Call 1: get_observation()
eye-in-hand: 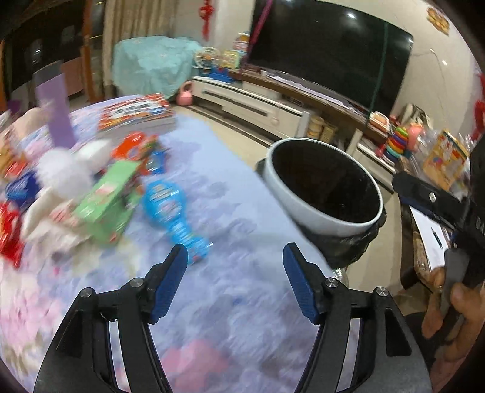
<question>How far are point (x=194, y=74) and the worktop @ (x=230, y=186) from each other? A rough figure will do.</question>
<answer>181 cm</answer>
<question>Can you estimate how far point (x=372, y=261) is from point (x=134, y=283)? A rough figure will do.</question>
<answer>Around 76 cm.</answer>
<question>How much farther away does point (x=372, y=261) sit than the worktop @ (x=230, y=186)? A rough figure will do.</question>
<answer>Around 30 cm deeper.</answer>
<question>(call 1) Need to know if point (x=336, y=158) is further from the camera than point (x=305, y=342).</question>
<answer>yes</answer>
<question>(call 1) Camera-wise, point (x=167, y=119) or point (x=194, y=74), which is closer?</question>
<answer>Point (x=167, y=119) is closest.</answer>
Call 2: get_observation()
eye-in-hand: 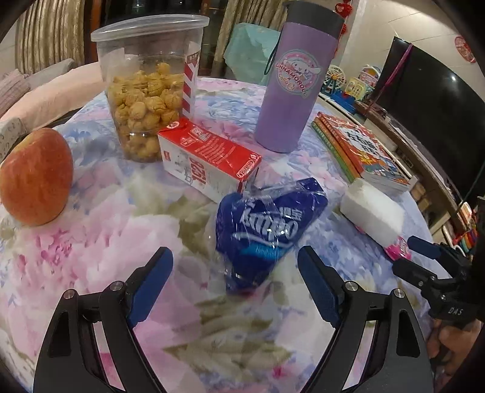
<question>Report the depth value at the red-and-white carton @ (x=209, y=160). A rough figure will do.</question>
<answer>Around 13 cm.</answer>
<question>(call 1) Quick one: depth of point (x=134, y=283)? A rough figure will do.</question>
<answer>It's 7 cm away.</answer>
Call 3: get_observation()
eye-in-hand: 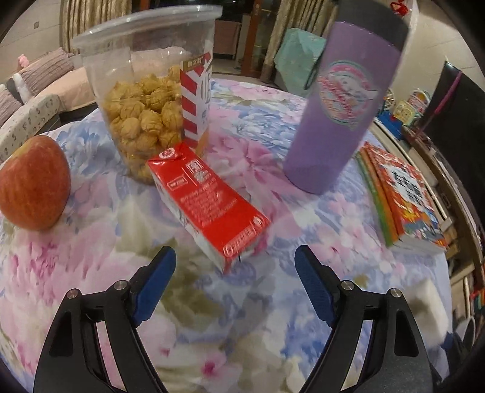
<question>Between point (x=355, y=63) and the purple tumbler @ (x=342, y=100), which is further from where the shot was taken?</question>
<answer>The more distant is the purple tumbler @ (x=342, y=100).</answer>
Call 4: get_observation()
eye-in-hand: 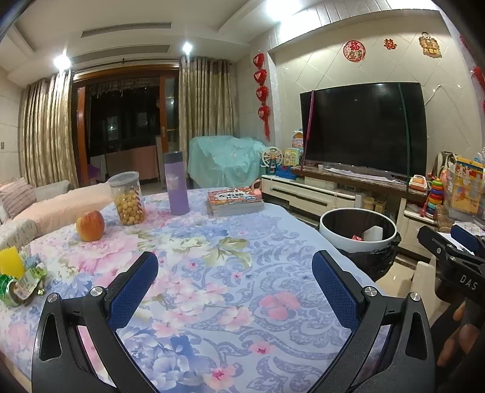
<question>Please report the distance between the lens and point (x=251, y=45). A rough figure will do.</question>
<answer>Roughly 204 cm from the viewpoint.</answer>
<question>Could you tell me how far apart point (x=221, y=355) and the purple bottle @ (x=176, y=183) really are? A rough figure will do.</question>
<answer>Approximately 47 cm.</answer>
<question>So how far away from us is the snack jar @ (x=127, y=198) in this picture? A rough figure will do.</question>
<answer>Its depth is about 48 cm.</answer>
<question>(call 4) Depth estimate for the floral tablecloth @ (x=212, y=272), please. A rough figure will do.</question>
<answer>29 cm, roughly.</answer>
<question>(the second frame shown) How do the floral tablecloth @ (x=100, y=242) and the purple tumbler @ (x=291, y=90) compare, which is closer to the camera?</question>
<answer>It looks like the floral tablecloth is nearer.</answer>
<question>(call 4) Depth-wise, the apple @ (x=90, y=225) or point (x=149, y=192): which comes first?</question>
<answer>The apple @ (x=90, y=225) is in front.</answer>
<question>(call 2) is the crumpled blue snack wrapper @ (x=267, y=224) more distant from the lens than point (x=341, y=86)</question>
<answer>no</answer>
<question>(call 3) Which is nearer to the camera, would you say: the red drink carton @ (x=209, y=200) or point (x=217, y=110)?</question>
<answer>The nearer one is the red drink carton @ (x=209, y=200).</answer>
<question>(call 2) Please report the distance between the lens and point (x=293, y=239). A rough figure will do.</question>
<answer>Roughly 11 cm from the viewpoint.</answer>
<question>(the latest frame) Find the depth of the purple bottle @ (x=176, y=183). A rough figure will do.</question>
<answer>53 cm or so.</answer>
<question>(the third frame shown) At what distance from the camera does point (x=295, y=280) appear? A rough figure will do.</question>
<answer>Maybe 12 cm.</answer>
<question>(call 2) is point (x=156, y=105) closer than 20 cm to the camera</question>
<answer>yes</answer>
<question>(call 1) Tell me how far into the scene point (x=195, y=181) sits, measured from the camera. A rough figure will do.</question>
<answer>That's 23 cm.</answer>
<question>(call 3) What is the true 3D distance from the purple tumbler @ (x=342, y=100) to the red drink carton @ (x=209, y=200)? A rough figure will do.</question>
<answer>I get 11 cm.</answer>
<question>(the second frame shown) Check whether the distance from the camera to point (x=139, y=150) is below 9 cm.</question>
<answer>no</answer>
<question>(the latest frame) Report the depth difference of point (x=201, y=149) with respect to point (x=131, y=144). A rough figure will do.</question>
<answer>Estimated -82 cm.</answer>
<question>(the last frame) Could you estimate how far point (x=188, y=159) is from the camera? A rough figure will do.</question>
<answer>Maybe 263 cm.</answer>
